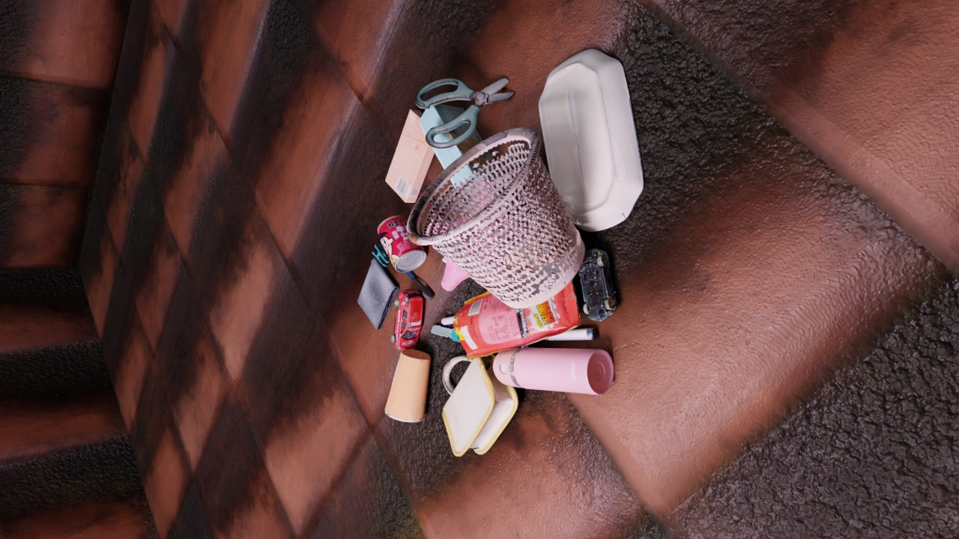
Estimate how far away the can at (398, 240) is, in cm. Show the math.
Edge pixels: (384, 219), (414, 269)
True size across the view ≈ 11.2 cm
Apparent size = sqrt((414 - 384)^2 + (269 - 219)^2) = 58 px
Focal length ≈ 690 px
Depth = focal length * true size / apparent size = 690 * 11.2 / 58 = 133.2 cm
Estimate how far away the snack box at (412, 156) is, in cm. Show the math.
Edge pixels: (420, 112), (392, 189)
True size across the view ≈ 15.6 cm
Apparent size = sqrt((420 - 392)^2 + (189 - 112)^2) = 82 px
Depth = focal length * true size / apparent size = 690 * 15.6 / 82 = 131.3 cm
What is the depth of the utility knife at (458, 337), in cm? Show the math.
Edge pixels: (431, 327), (478, 347)
True size across the view ≈ 9.1 cm
Apparent size = sqrt((478 - 431)^2 + (347 - 327)^2) = 51 px
Depth = focal length * true size / apparent size = 690 * 9.1 / 51 = 123.1 cm
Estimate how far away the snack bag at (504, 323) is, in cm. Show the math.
Edge pixels: (456, 332), (577, 299)
True size across the view ≈ 19.6 cm
Apparent size = sqrt((577 - 456)^2 + (332 - 299)^2) = 125 px
Depth = focal length * true size / apparent size = 690 * 19.6 / 125 = 108.2 cm
